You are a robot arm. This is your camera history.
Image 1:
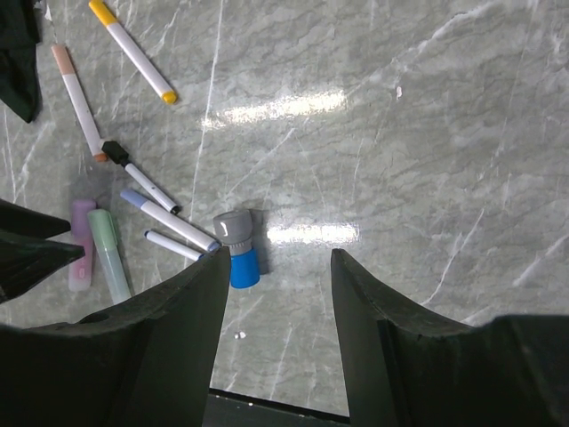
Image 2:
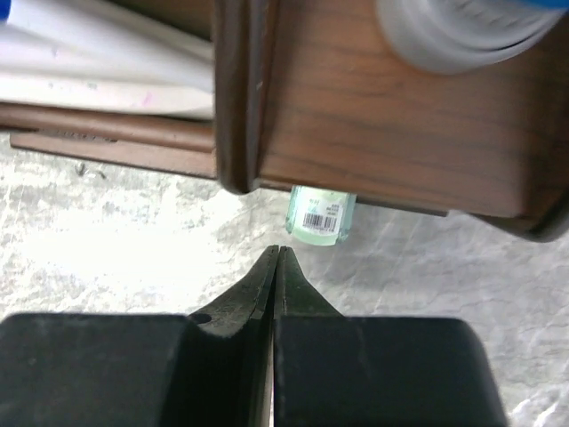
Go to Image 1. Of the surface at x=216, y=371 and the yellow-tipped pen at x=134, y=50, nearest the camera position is the yellow-tipped pen at x=134, y=50.
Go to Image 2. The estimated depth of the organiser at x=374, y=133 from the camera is 8 cm.
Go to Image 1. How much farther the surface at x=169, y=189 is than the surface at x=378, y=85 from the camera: 10 cm.
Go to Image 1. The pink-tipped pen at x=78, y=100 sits 36 cm from the camera.
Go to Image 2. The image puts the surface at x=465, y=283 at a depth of 18 cm.
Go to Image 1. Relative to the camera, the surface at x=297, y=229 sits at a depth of 30 cm.
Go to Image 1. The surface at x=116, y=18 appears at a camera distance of 32 cm.
